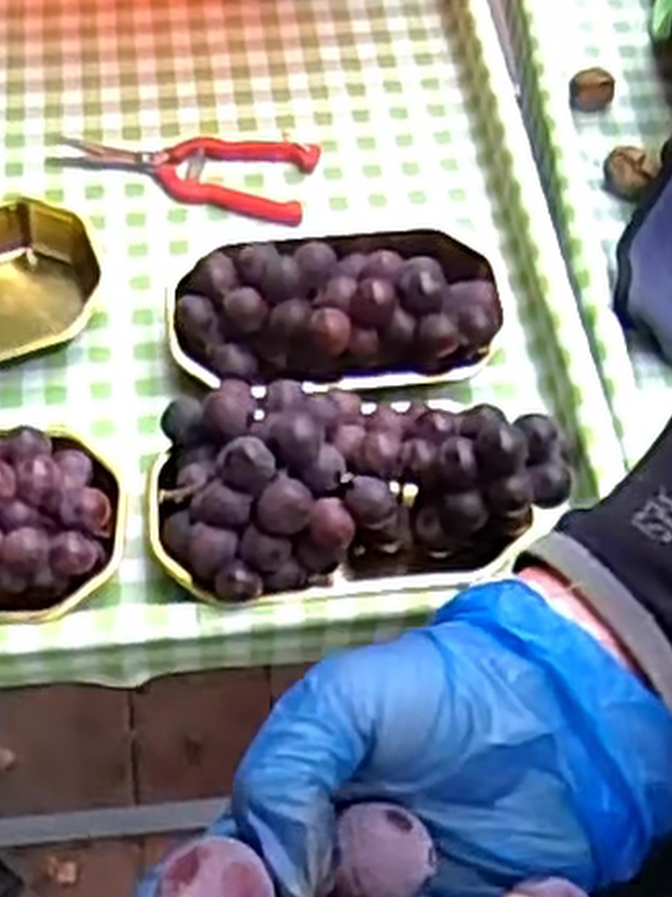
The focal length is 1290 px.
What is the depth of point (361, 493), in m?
0.720
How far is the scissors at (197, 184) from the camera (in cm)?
97.9
